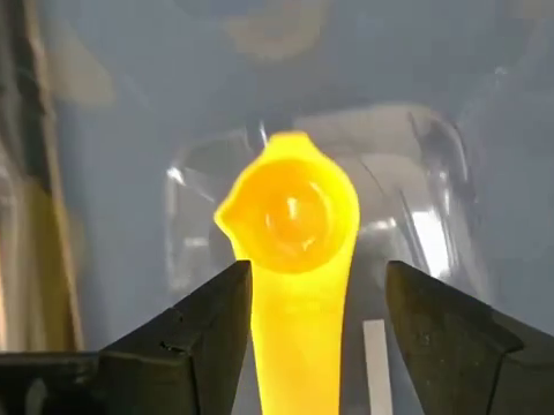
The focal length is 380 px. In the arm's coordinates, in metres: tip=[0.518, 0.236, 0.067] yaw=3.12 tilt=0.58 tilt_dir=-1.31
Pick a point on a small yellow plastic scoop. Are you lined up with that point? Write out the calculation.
Small yellow plastic scoop: pixel (291, 231)
Spot straight below the gripper: (330, 280)
Error right in the image ≈ -0.017 m
Error up in the image ≈ 0.022 m
Image right, in the arm's axes = (cos(yaw), sin(yaw)) = (cos(3.12), sin(3.12)) = (-1.000, 0.022)
Image up, in the arm's axes = (-sin(yaw), cos(yaw)) = (-0.022, -1.000)
Move = error right · image right + error up · image up = -0.017 · (-1.000, 0.022) + 0.022 · (-0.022, -1.000) = (0.017, -0.022) m
New position = tip + move = (0.518, 0.236) + (0.017, -0.022) = (0.535, 0.214) m
Distance to move = √(0.017² + (-0.022)²) = 0.028 m
Lined up (within 0.02 m)? 0.028 ≥ 0.02, so no
